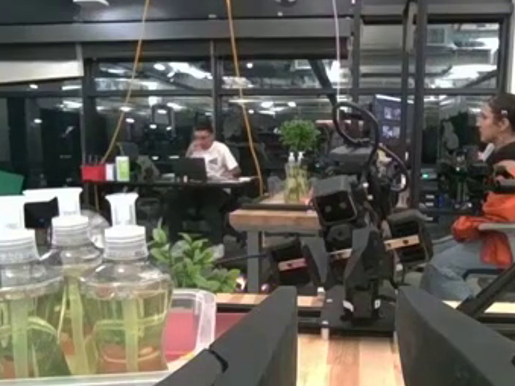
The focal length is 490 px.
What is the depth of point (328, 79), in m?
3.948
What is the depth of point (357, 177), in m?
0.611
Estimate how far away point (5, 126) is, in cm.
456.7
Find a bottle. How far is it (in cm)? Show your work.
Location: (125, 287)
Edges: (81, 284), (170, 280)
Apparent size = sqrt((170 - 81)^2 + (284 - 280)^2) = 89 px
True size: about 5.4 cm
Distance from the camera = focal length * true size / apparent size = 490 * 5.4 / 89 = 29.7 cm
